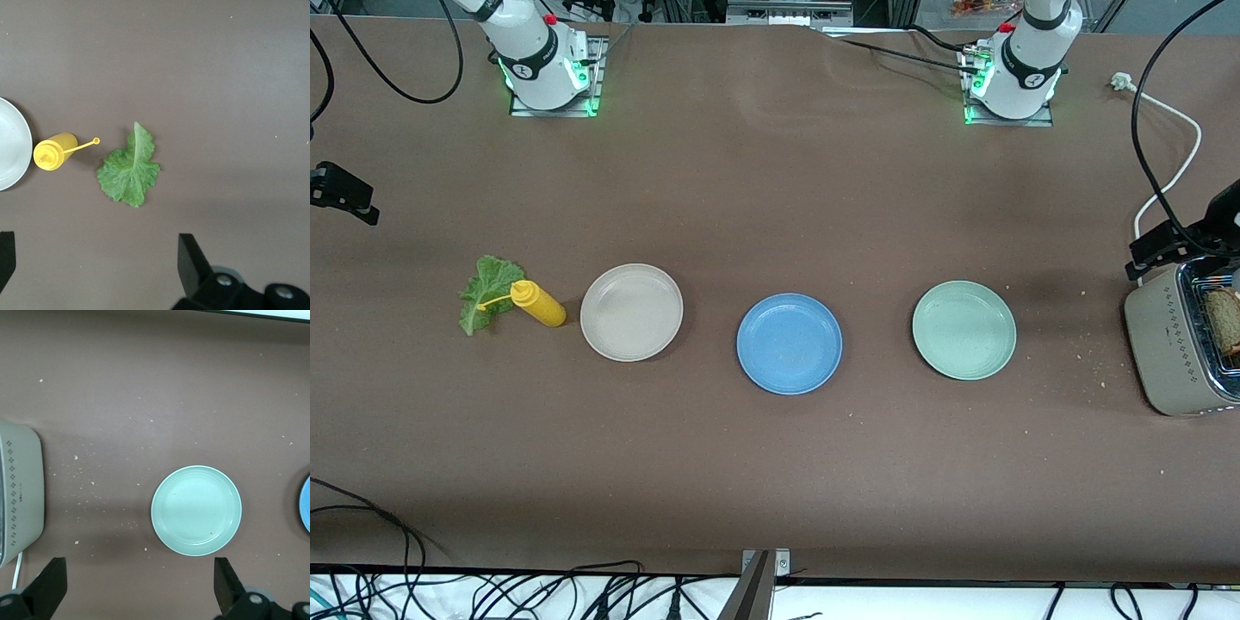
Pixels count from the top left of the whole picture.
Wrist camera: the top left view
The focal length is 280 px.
Looking down the gripper's axis, the fingertips are behind the green lettuce leaf near <130, 170> by 14.7 inches.
The Euclidean distance from the gripper fingertips to the yellow squeeze bottle near <52, 153> is 10.5 inches.
The horizontal offset in the image from the tool tip to the green lettuce leaf near <130, 170> is 1.6 inches to the right.
